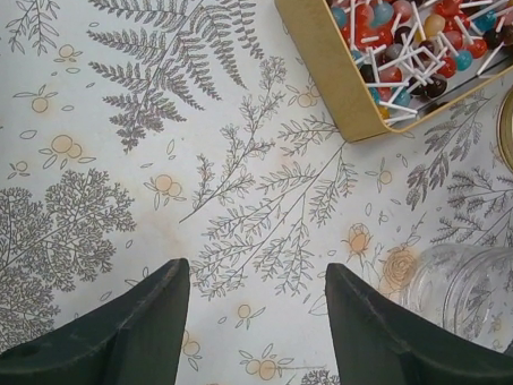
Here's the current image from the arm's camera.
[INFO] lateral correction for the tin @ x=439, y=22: right
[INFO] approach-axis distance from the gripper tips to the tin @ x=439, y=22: 208 millimetres
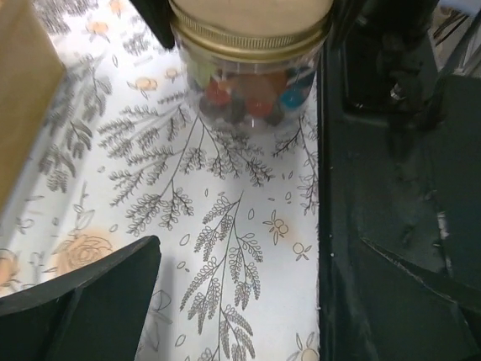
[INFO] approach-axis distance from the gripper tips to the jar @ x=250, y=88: 69 millimetres
